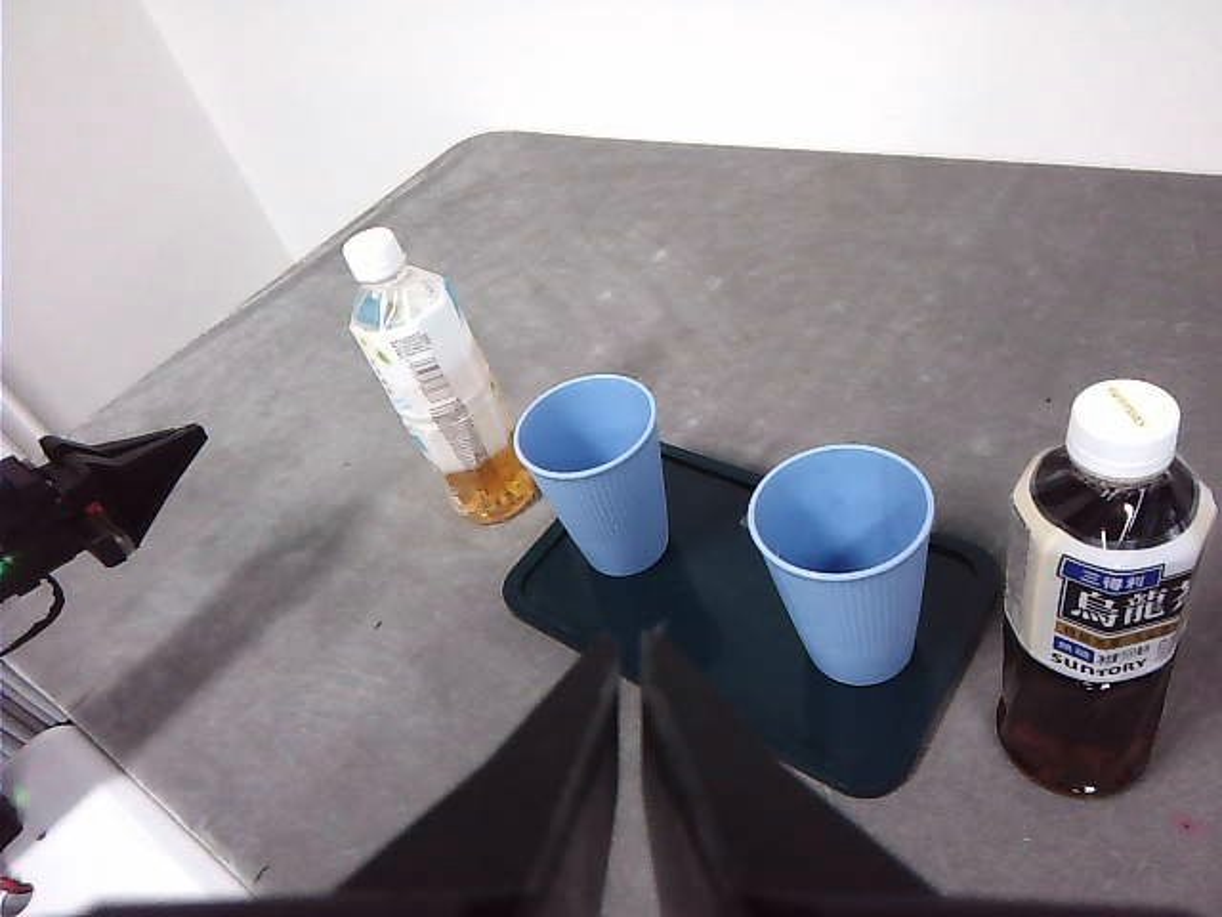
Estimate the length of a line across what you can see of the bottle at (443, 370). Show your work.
True size ≈ 6.0 cm
Edge pixels: (390, 397), (481, 352)
Size in the image = √((481 - 390)² + (397 - 352)²) = 102 px
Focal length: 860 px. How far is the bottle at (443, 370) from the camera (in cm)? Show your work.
Depth = focal length × true size / size in the image = 860 × 6.0 / 102 = 50.6 cm
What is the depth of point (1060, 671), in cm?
33.0
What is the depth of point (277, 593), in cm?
60.4
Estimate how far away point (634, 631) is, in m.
0.503
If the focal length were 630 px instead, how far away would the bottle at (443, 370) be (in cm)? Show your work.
Depth = focal length × true size / size in the image = 630 × 6.0 / 102 = 37.1 cm
